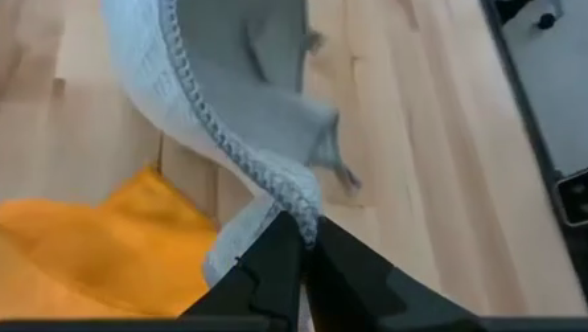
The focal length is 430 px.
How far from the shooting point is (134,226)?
281 mm

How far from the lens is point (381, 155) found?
1.268 feet

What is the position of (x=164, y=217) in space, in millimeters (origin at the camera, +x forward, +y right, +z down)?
(296, -91, 36)

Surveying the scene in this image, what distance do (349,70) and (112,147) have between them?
0.752ft

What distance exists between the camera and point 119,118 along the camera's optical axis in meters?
0.326

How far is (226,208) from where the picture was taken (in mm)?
323

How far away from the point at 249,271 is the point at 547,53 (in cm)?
220.8

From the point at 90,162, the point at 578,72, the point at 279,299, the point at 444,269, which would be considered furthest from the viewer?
the point at 578,72

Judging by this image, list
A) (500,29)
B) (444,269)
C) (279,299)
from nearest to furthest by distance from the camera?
(279,299) → (444,269) → (500,29)

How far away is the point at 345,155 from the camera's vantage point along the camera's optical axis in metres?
0.375

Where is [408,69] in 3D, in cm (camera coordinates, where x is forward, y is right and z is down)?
(44.0, 11.5, -9.8)

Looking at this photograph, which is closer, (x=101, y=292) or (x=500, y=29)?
(x=101, y=292)

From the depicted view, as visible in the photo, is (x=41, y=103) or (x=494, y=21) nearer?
(x=41, y=103)

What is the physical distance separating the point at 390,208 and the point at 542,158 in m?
0.189

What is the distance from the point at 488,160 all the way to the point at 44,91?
39.7cm

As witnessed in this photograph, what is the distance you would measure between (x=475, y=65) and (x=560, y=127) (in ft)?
5.037

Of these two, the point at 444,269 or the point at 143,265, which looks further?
the point at 444,269

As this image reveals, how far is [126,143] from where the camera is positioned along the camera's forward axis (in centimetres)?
32.0

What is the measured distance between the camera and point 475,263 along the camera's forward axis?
0.370 meters

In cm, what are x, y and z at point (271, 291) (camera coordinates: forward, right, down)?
(6.5, -0.4, 1.9)

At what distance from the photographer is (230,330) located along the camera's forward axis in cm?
3.5

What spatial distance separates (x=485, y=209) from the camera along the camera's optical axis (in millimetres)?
397

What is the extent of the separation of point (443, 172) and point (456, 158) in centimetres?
2.5
